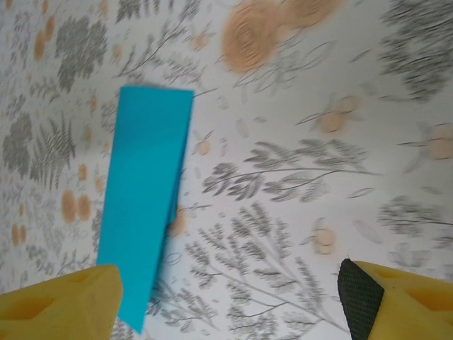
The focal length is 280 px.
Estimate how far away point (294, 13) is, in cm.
15.4
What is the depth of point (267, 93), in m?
0.165
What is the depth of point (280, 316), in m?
0.160
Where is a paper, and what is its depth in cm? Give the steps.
Location: (145, 199)
Edges: (123, 321), (157, 88)
Size in the image = √((157 - 123)² + (321 - 88)²) = 235 px
True size ≈ 20.0 cm
Depth = focal length × true size / size in the image = 280 × 20.0 / 235 = 23.8 cm
